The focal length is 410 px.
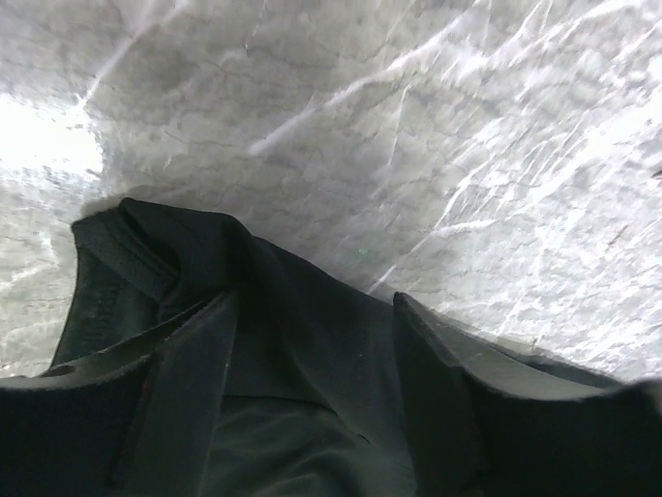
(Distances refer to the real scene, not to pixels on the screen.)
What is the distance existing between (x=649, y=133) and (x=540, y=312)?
10.1cm

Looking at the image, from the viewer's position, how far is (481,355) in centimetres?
8.8

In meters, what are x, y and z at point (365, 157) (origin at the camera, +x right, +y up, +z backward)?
(0.013, 0.033, -0.144)

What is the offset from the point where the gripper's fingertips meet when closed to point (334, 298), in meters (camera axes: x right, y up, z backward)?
(0.008, -0.002, -0.021)

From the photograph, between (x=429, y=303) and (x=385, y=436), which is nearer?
(x=429, y=303)

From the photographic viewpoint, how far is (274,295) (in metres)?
0.158

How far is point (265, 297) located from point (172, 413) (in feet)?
0.228

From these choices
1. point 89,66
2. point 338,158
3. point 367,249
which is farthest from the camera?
point 367,249

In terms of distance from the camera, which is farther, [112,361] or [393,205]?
[393,205]

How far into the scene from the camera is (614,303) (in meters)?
0.243

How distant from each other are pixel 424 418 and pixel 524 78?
124 mm

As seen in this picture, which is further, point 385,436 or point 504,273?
point 385,436

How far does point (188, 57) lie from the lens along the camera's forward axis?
112 mm

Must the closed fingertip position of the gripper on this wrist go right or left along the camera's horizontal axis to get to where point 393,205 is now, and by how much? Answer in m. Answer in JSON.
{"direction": "right", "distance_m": 0.031}

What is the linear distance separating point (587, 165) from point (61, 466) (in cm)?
20.7

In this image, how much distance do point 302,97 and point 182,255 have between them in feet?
0.214

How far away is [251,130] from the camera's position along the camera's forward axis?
0.418ft

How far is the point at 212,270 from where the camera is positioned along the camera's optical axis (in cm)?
14.4

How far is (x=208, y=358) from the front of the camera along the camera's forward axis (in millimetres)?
119

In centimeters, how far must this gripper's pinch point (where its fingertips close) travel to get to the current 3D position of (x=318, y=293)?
1.7

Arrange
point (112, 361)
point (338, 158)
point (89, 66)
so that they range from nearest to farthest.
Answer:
point (112, 361), point (89, 66), point (338, 158)

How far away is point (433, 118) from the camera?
144 millimetres

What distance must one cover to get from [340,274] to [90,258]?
0.298ft

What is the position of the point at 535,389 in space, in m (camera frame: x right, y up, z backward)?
(0.033, -0.022, -0.064)

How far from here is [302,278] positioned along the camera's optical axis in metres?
0.160

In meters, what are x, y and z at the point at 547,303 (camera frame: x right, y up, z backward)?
(0.121, -0.029, -0.222)

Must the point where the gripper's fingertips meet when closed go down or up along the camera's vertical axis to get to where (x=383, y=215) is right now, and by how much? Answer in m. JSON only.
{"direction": "up", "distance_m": 0.031}
